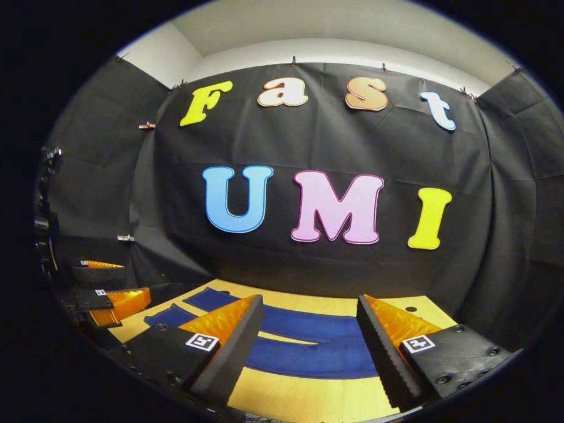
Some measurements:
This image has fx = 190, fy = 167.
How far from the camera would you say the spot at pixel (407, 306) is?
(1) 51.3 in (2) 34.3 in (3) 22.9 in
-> (3) 22.9 in
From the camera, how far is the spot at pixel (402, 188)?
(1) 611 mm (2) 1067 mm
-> (1) 611 mm
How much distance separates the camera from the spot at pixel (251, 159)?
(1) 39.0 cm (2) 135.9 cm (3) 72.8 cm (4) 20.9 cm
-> (3) 72.8 cm
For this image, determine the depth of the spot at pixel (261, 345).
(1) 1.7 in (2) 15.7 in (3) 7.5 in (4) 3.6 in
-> (2) 15.7 in
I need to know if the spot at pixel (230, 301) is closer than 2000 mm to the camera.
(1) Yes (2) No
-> (1) Yes
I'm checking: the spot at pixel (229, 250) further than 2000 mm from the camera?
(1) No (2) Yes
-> (1) No
